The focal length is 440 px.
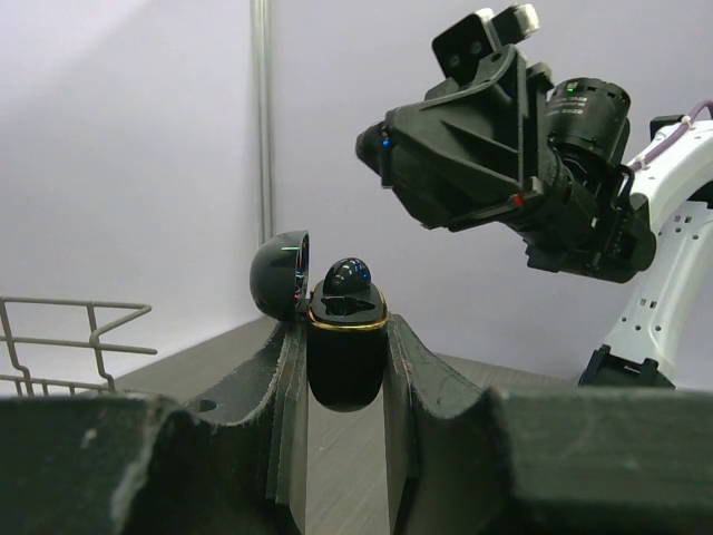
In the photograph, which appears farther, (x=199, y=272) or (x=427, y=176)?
(x=199, y=272)

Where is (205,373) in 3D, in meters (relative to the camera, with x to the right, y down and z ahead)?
(-0.267, 0.182, 0.765)

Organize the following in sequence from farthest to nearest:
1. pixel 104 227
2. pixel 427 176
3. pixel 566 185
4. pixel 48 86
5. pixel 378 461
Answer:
pixel 104 227, pixel 48 86, pixel 378 461, pixel 566 185, pixel 427 176

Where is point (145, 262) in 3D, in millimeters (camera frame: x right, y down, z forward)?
(-390, -14, 800)

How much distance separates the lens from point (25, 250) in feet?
2.060

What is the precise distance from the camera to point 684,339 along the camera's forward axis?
70.3cm

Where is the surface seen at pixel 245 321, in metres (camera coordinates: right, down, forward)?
(-0.269, 0.124, 1.052)

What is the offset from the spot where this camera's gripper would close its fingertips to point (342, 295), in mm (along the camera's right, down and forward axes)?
(-1, -10, -18)

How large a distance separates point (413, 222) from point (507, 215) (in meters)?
0.642

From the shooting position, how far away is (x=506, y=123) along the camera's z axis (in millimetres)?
243

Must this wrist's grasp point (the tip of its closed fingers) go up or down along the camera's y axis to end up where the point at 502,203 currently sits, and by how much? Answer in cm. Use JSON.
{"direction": "up", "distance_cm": 5.3}

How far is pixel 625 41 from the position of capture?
660mm

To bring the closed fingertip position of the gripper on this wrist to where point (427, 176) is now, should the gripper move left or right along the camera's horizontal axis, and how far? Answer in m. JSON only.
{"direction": "right", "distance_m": 0.041}

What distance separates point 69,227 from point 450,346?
0.705m

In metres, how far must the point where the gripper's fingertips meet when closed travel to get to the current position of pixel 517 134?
0.154

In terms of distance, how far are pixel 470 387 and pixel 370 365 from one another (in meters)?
0.042

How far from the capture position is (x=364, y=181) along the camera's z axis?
91.8 centimetres

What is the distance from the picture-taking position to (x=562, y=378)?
791 millimetres

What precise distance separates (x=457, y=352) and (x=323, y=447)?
40.3 cm

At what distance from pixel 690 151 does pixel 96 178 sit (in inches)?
31.26

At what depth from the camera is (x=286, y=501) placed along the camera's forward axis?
0.081 m

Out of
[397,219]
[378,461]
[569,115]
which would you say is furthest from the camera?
[397,219]

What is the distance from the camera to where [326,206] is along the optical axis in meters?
0.976

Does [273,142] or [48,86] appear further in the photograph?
[273,142]

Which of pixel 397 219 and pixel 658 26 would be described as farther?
pixel 397 219

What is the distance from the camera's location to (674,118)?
1.491ft

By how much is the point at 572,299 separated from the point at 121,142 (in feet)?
2.685
